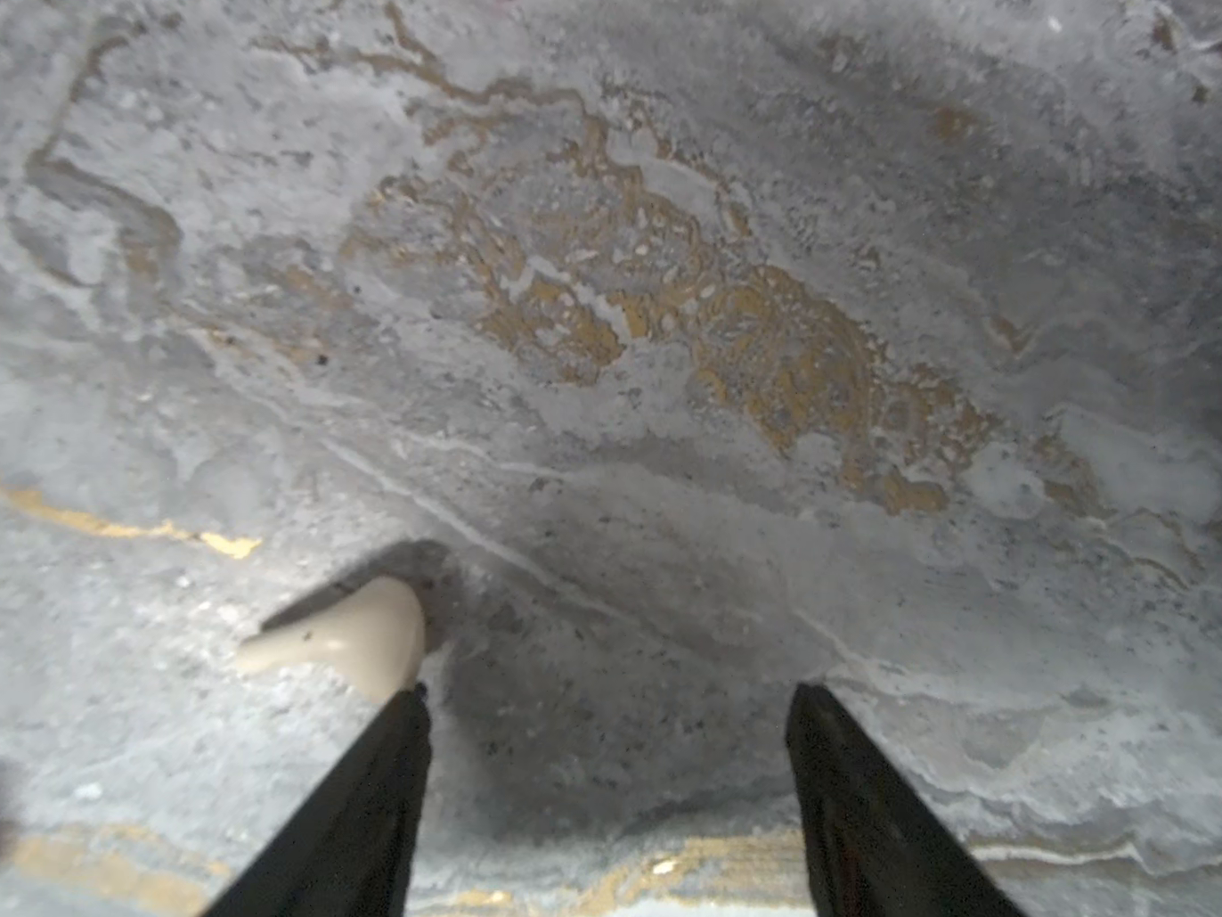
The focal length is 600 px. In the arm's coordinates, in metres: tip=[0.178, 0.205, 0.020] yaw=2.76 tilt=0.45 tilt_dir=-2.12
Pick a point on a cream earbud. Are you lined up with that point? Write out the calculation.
Cream earbud: at (366, 634)
Spot straight below the gripper: (598, 676)
Error right in the picture ~ -0.039 m
Error up in the picture ~ 0.011 m
Picture right, in the arm's axes = (cos(yaw), sin(yaw)) = (cos(2.76), sin(2.76)) = (-0.928, 0.372)
Picture up, in the arm's axes = (-sin(yaw), cos(yaw)) = (-0.372, -0.928)
Move = error right * picture right + error up * picture up = -0.039 * (-0.928, 0.372) + 0.011 * (-0.372, -0.928) = (0.032, -0.025) m
Target = tip + move = (0.178, 0.205) + (0.032, -0.025) = (0.210, 0.180) m
Distance to move = sqrt(0.032**2 + (-0.025)**2) = 0.041 m
Lined up (within 0.02 m)? 0.041 >= 0.02, so no
